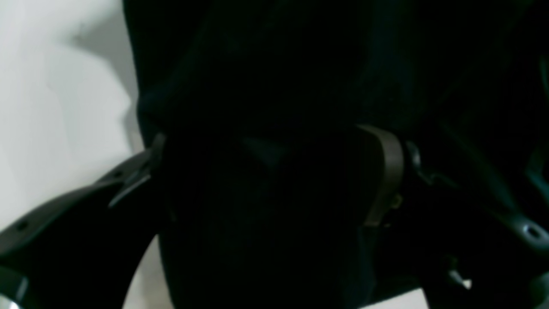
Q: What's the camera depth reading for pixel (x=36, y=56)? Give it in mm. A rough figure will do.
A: Depth: 126 mm.
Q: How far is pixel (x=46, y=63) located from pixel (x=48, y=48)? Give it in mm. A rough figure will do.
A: Straight line: 8 mm.
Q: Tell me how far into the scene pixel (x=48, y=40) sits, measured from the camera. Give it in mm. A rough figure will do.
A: Close to 127 mm.
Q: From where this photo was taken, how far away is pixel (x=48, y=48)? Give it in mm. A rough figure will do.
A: Around 127 mm.
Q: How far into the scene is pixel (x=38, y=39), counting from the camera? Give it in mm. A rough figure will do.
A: It's roughly 126 mm from the lens.
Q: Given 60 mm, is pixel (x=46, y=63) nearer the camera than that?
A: No.
